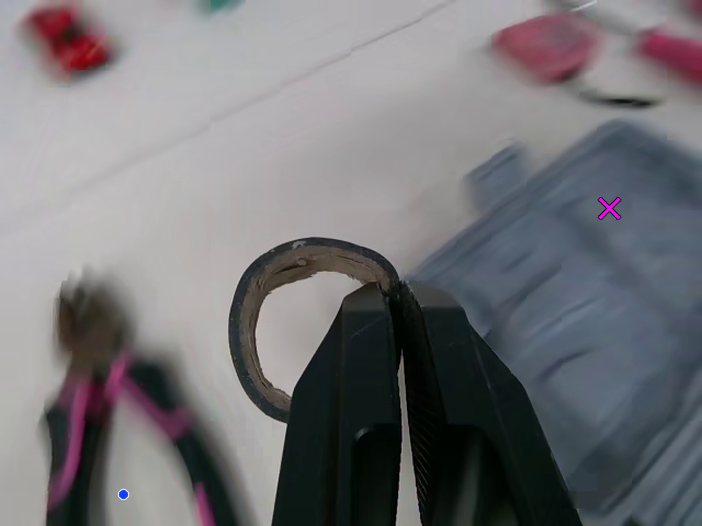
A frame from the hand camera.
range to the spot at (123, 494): 17.0 centimetres
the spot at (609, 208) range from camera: 23.2 centimetres
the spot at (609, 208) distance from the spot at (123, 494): 26.9 centimetres
